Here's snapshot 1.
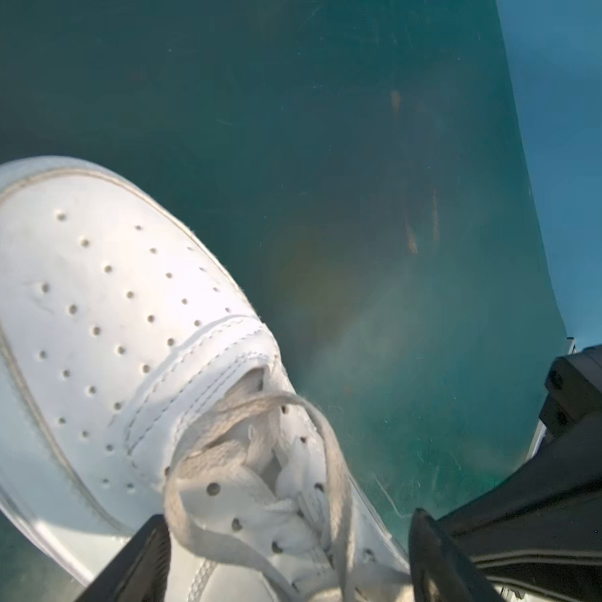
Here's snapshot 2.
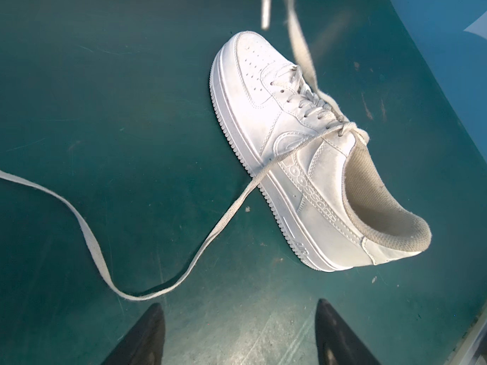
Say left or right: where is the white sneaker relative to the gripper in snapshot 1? left
